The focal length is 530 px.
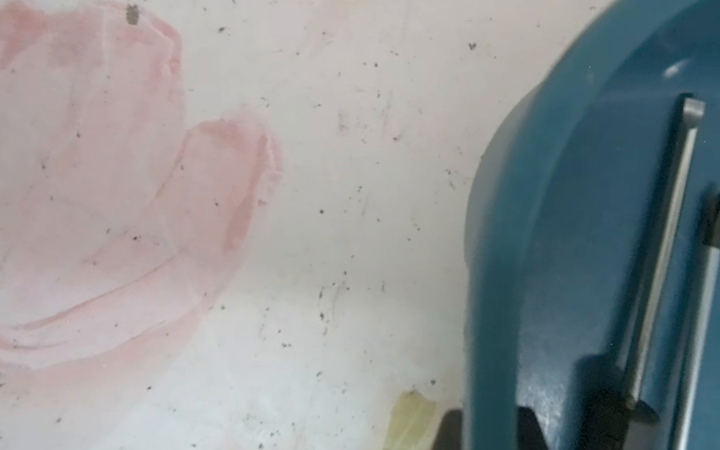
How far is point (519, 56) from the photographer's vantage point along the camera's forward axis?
0.16 metres

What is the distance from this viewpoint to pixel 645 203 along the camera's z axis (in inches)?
5.19

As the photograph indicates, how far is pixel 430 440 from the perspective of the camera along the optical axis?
0.548 ft

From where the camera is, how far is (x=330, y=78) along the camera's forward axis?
171mm

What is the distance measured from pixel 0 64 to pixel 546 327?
0.587 ft

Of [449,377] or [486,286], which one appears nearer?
[486,286]

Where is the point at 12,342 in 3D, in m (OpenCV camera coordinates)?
(-0.095, 0.029, 0.186)

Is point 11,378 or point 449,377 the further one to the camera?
point 11,378

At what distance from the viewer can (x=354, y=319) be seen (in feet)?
0.56

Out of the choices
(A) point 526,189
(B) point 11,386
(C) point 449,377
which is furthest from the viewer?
(B) point 11,386

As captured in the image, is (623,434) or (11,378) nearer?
(623,434)

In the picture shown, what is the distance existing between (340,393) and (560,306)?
2.80 inches

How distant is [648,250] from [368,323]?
8.5cm

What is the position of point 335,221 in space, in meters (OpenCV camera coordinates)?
(-0.006, -0.002, 0.171)

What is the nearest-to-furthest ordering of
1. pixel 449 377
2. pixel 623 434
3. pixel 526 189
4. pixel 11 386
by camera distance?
pixel 526 189
pixel 623 434
pixel 449 377
pixel 11 386

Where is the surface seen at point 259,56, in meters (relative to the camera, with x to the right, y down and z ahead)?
(-0.030, -0.051, 0.175)

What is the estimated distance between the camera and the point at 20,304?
7.32 inches

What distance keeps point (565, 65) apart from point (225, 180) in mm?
129

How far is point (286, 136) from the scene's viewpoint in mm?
173

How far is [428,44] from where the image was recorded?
0.544 feet

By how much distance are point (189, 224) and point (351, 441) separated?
78mm

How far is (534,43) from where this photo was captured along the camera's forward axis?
160 mm
